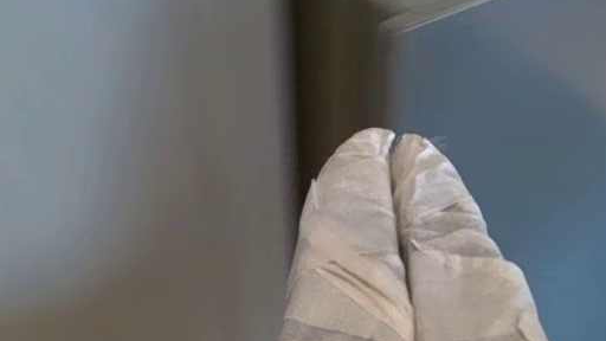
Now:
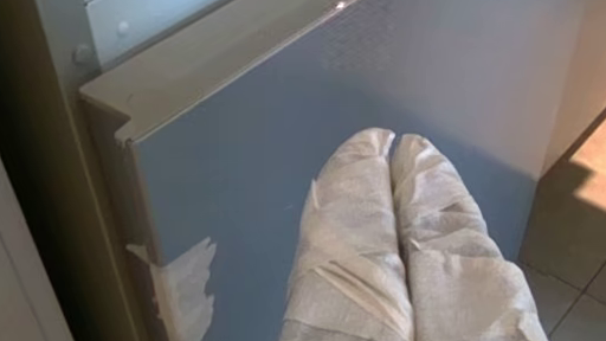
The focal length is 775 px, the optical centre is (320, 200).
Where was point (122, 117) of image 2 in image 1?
[384, 15]
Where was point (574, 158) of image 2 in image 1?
out of view
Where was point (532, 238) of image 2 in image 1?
out of view
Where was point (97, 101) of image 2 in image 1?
out of view
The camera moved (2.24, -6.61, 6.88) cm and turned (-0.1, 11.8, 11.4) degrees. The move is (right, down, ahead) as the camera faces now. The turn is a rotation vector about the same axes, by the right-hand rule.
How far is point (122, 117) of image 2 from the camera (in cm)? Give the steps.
Same point in image 1: (384, 15)
Lens distortion: small
With the camera's turn undone = (384, 15) rotated by (0.1, -11.8, -11.4) degrees = (186, 19)
Disparity in y = 19 - 117 = -98 px
Pixels from centre = 19 - 200 = -181 px
Depth = (focal length * move down - pixels from centre * move ahead) / disparity = (775 * (-6.61) - (-181) * 6.88) / (-98) = (-5122.75 - (-1245.28)) / (-98) = -3877.47 / (-98) = 39.6 cm
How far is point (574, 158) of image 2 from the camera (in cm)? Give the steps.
Same point in image 1: out of view, so can't triangulate
Depth ~ 152.2 cm
